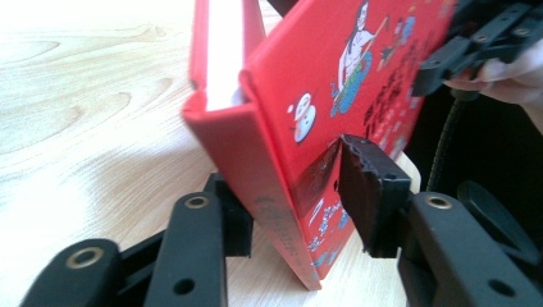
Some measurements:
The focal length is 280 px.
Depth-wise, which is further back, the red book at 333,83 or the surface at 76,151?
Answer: The surface at 76,151 is the more distant one.
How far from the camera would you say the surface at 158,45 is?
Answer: It's 292 millimeters away.
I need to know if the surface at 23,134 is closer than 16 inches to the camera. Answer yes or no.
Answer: yes
